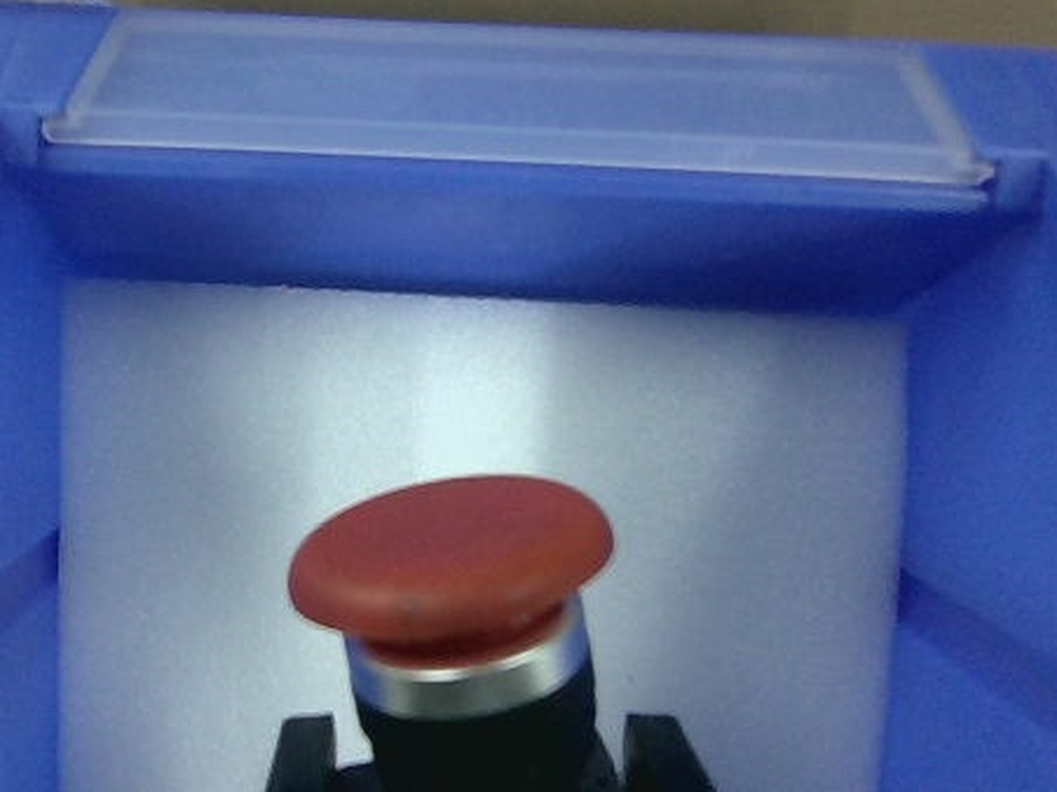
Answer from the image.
Question: Looking at this photo, what's the depth of the red button in inches? Round it. Just the number.
Answer: 5

